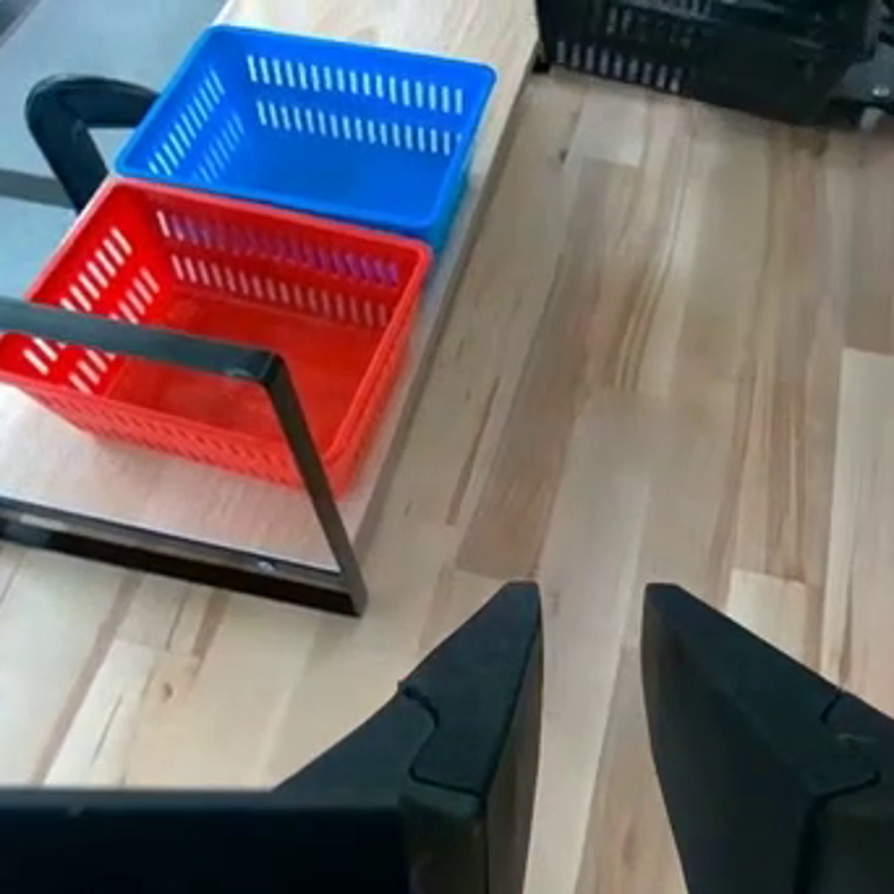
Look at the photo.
[request] how much do we translate the arm in the plane perpendicular to the gripper's axis to target the blue basket @ [309, 126]
1) left 13.4 cm, then down 7.9 cm
2) left 13.4 cm, then up 7.9 cm
3) right 13.4 cm, then up 7.9 cm
4) right 13.4 cm, then down 7.9 cm
[reply] 2
